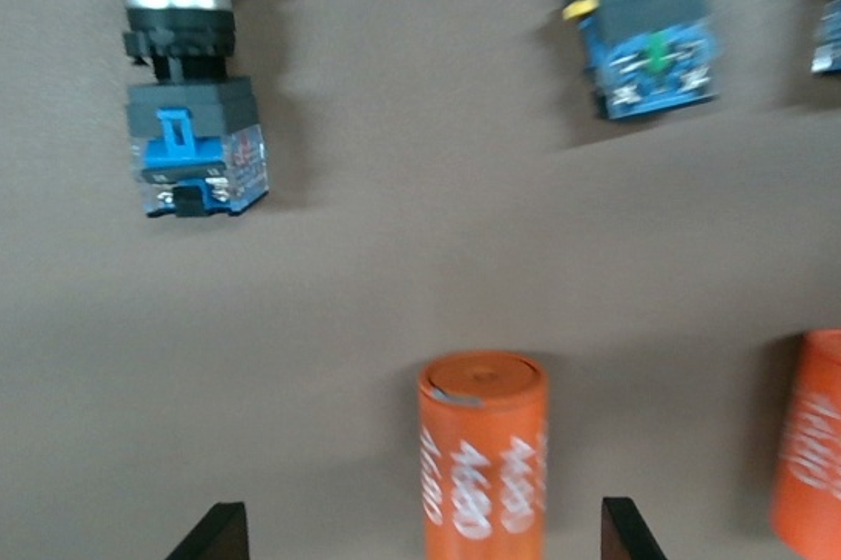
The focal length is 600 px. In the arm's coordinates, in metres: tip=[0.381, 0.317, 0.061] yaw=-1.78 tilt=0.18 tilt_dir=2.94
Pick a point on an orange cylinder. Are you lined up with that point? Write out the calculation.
Orange cylinder: pixel (483, 399)
Spot straight below the gripper: (434, 445)
Offset right in the image ≈ 0.017 m
Offset up in the image ≈ 0.017 m
Image right, in the arm's axes = (cos(yaw), sin(yaw)) = (cos(-1.78), sin(-1.78)) = (-0.208, -0.978)
Image up, in the arm's axes = (-sin(yaw), cos(yaw)) = (0.978, -0.208)
Move = offset right * image right + offset up * image up = 0.017 * (-0.208, -0.978) + 0.017 * (0.978, -0.208) = (0.013, -0.020) m
Target = tip + move = (0.381, 0.317) + (0.013, -0.020) = (0.394, 0.297) m
Length of the move = sqrt(0.013^2 + (-0.020)^2) = 0.024 m
Lined up (within 0.02 m)? 0.024 >= 0.02, so no
